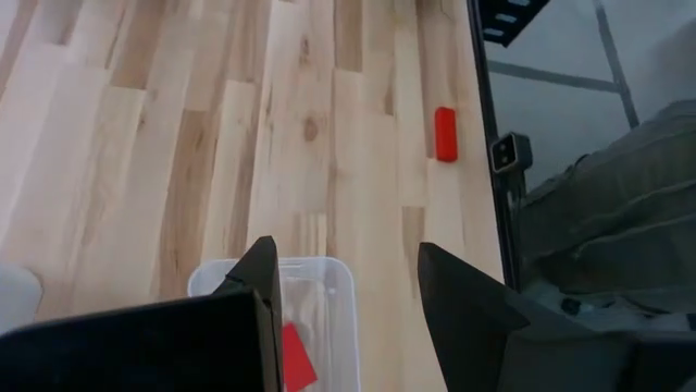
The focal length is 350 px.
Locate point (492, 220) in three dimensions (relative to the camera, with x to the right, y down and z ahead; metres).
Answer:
(0.187, 0.028, 0.463)

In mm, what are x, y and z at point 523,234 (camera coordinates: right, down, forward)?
(238, 49, 482)

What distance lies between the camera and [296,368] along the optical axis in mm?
335

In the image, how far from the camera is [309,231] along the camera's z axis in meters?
0.400

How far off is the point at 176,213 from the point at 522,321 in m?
0.377

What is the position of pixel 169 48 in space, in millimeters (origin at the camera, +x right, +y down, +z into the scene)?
(-224, -186, 431)

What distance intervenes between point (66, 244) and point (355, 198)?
0.298 metres

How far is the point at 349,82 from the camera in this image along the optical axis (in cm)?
47.9

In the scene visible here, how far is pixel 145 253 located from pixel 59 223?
8.6 cm

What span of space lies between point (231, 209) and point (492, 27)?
709 millimetres

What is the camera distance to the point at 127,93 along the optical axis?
0.400m

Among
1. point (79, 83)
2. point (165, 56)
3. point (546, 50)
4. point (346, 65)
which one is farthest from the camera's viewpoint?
point (546, 50)

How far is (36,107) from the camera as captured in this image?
37.2 cm

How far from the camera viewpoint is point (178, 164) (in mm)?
389

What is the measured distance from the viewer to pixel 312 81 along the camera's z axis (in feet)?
1.527

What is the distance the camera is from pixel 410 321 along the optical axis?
396 mm

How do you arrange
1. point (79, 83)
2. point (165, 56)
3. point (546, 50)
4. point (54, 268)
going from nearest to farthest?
point (54, 268), point (79, 83), point (165, 56), point (546, 50)

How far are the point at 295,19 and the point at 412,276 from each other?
382mm

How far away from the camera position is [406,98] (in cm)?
49.3

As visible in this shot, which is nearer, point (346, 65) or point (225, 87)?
point (225, 87)

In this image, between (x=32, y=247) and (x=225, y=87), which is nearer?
(x=32, y=247)

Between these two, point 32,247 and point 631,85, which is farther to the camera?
point 631,85

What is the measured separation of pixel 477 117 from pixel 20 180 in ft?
1.806
